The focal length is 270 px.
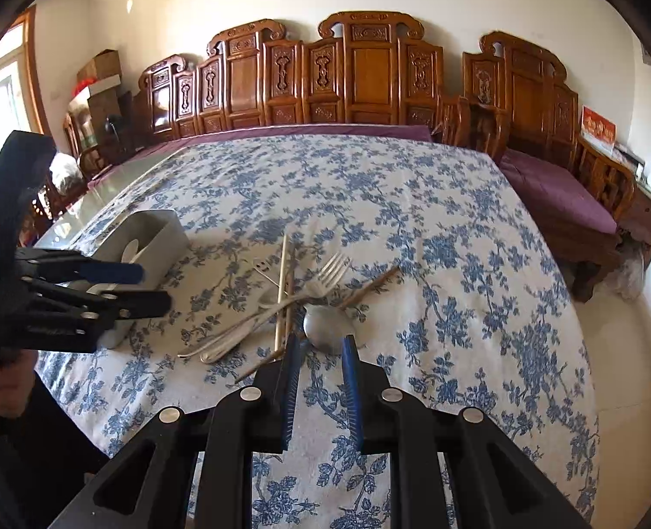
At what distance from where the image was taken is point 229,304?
27.2 cm

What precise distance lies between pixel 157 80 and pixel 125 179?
1311 millimetres

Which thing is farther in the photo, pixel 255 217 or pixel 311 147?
pixel 311 147

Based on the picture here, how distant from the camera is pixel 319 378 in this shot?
8.21 inches

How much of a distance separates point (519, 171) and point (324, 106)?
3.161ft

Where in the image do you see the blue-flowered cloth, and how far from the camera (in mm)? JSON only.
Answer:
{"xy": [451, 255], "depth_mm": 308}

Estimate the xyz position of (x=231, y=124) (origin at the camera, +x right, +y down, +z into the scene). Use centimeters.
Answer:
(-55.1, -83.7, 135.4)

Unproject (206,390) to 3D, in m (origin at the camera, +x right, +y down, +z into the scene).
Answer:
(-0.106, 0.111, 0.200)

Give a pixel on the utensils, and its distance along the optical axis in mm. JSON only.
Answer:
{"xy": [296, 298], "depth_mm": 262}

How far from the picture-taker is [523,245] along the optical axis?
0.317 metres

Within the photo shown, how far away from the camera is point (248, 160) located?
0.585m

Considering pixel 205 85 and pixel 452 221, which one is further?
pixel 205 85

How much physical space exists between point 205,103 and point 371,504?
72.44 inches

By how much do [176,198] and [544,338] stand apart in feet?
2.134

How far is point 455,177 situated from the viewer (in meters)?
0.471

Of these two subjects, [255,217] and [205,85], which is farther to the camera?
[205,85]

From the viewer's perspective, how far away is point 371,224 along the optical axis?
360 mm

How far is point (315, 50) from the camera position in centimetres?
104.0

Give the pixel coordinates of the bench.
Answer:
(265, 131)

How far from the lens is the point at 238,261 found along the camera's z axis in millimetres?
322

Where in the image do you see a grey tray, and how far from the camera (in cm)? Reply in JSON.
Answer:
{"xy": [158, 242], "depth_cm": 29.3}
